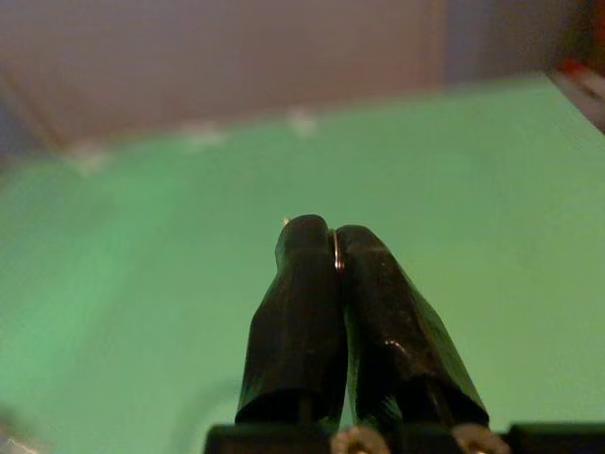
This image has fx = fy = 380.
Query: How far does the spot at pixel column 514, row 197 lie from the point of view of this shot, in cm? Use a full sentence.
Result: From where the picture was taken, the spot at pixel column 514, row 197 is about 26.8 cm away.
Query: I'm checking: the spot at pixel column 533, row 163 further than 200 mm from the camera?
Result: Yes.
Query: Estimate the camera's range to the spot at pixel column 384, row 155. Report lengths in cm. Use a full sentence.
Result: From where the picture was taken, the spot at pixel column 384, row 155 is about 33.0 cm away.
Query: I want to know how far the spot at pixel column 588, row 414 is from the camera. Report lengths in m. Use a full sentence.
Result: Seen from the camera, the spot at pixel column 588, row 414 lies at a depth of 0.167 m.
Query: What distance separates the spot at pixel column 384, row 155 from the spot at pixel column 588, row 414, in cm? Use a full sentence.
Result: The spot at pixel column 384, row 155 and the spot at pixel column 588, row 414 sit about 22.2 cm from each other.
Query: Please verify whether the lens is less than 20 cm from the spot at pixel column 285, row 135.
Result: No.
